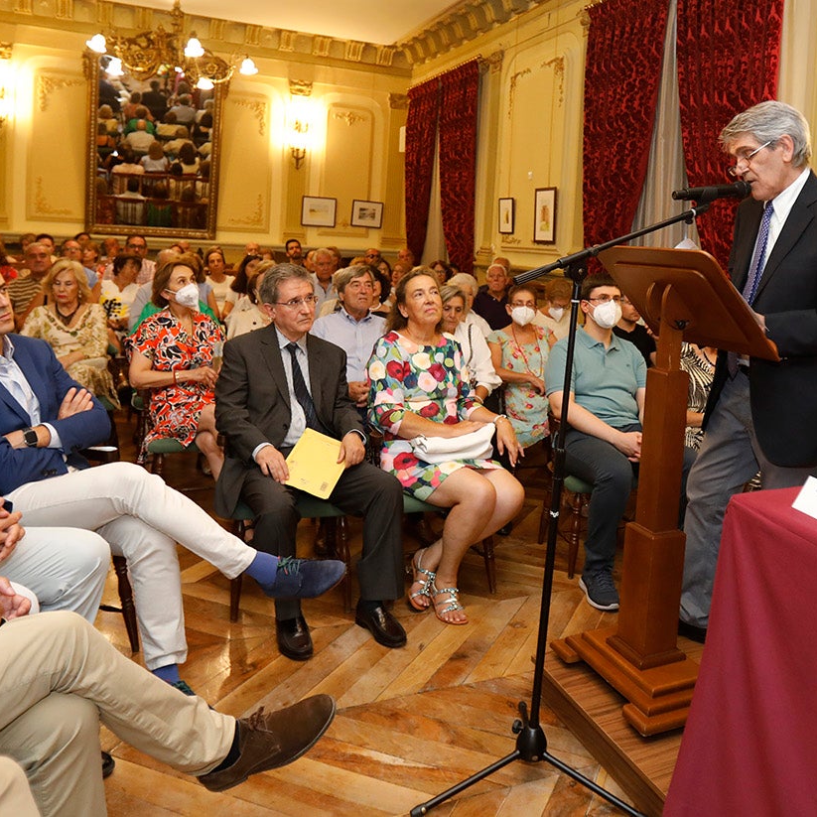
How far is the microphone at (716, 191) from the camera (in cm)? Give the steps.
Edge pixels: (672, 198), (750, 188)
True size across the line of sight ≈ 20.2 cm
Size in pixels = √((750 - 672)² + (198 - 188)²) = 79 px
Focal length ≈ 850 px
Depth = focal length · true size / size in pixels = 850 · 20.2 / 79 = 217.3 cm
